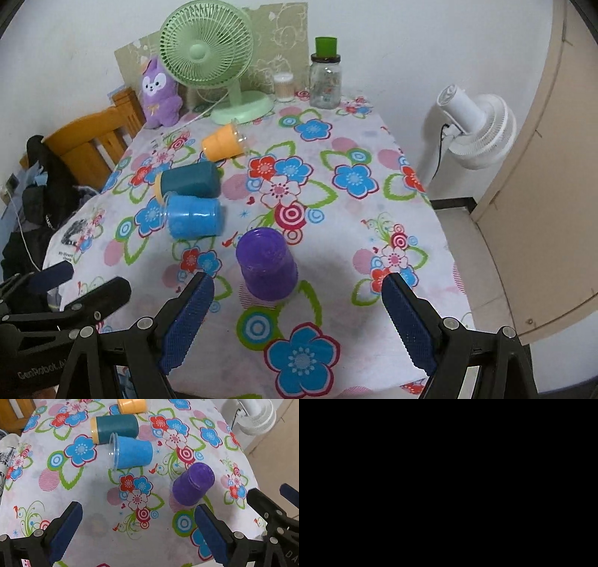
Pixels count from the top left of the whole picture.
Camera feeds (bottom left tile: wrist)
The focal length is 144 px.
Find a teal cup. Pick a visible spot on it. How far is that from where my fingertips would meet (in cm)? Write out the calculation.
Where the fingertips would meet: pixel (136, 499), depth ≈ 13.1 cm
Teal cup: pixel (116, 428), depth ≈ 31.3 cm
Ahead = object depth − fingertip depth = 31.3 − 13.1 = 18.2 cm
Right of the fingertips ≈ -4.6 cm
Down from the fingertips ≈ -11.1 cm
Straight-line distance = √(ahead² + right² + down²) = √(18.2² + (-4.6)² + (-11.1)²) = 21.8 cm
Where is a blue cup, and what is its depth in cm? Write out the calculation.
Position in the image: (132, 454)
Edges: (130, 437), (134, 467)
Size in the image = √((134 − 130)² + (467 − 437)²) = 30 px
Actual size ≈ 5.9 cm
Depth = focal length × actual size ÷ size in the image = 144 × 5.9 ÷ 30 = 28.3 cm
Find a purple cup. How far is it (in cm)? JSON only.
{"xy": [192, 486], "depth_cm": 22.8}
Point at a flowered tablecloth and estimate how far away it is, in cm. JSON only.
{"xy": [94, 510], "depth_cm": 25.9}
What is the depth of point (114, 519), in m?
0.253
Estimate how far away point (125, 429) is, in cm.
32.0
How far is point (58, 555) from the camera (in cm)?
6.4
